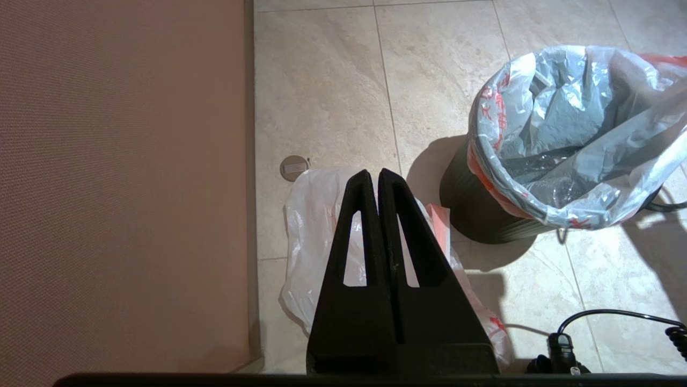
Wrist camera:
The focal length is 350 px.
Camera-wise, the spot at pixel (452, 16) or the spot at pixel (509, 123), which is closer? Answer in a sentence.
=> That would be the spot at pixel (509, 123).
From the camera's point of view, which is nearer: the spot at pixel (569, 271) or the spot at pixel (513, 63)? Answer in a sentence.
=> That would be the spot at pixel (513, 63).
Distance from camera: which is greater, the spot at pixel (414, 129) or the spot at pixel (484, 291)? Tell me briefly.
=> the spot at pixel (414, 129)
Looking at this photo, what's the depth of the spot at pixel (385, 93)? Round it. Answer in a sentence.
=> Its depth is about 82cm.
